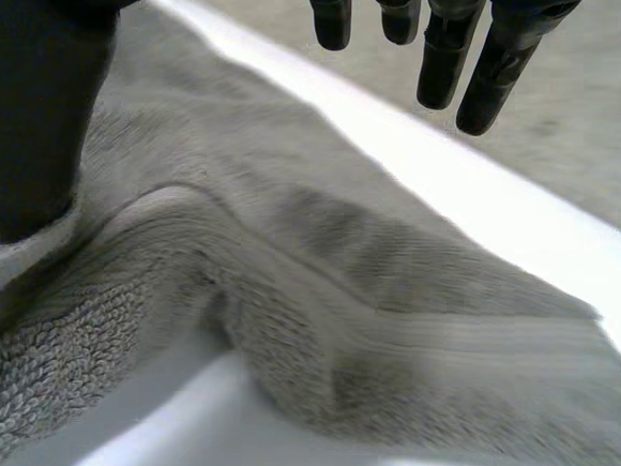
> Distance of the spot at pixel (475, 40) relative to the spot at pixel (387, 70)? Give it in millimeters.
140 mm
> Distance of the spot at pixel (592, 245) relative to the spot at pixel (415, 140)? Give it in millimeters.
243 mm
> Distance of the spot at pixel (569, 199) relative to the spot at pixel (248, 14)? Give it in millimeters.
645 mm
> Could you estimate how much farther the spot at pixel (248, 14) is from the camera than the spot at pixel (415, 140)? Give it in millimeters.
234 mm
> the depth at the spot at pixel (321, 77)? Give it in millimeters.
686 mm
